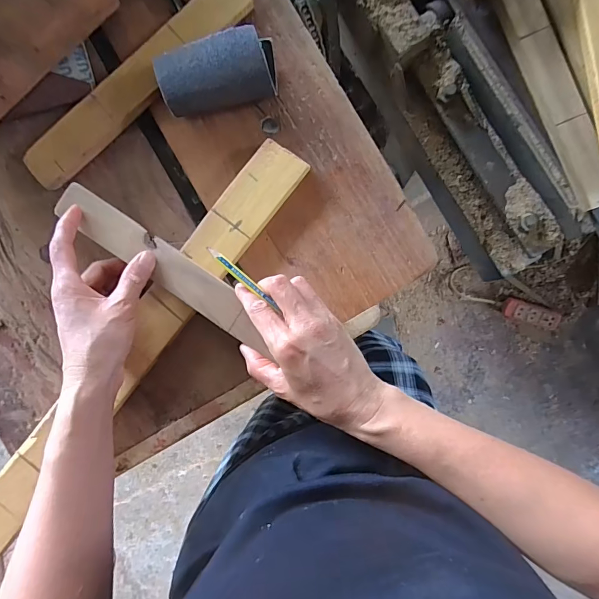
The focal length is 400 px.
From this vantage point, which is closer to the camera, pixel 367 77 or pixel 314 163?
pixel 314 163

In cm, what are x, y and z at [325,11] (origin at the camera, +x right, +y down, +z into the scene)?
(3.3, -36.2, 50.4)

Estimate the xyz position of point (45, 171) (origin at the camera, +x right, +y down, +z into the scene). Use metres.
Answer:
(-0.251, -0.127, 0.397)

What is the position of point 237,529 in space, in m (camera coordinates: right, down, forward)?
(-0.044, 0.163, 0.285)

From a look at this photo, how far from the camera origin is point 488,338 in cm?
119.5

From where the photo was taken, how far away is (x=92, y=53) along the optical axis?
413mm

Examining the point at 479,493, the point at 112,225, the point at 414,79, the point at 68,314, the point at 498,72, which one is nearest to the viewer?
the point at 479,493

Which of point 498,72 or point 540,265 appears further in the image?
point 540,265

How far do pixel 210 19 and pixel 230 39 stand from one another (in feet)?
0.21

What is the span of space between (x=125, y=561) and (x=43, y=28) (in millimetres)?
1407

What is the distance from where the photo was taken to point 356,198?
394mm

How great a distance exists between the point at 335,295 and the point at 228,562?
0.23m

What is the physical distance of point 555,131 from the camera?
434mm

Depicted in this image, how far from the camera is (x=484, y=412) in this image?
1.19 metres

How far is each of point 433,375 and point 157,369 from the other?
3.230 feet

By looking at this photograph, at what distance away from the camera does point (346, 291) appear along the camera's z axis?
393 mm

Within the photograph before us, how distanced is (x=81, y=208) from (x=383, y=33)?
0.41 m

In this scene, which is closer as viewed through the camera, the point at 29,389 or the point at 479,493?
the point at 479,493

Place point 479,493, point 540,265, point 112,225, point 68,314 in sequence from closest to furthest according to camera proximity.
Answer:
point 479,493 < point 68,314 < point 112,225 < point 540,265

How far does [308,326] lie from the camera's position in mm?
319

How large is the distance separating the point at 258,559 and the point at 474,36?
21.92 inches

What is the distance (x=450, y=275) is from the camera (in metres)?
1.19

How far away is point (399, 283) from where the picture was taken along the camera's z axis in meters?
0.39
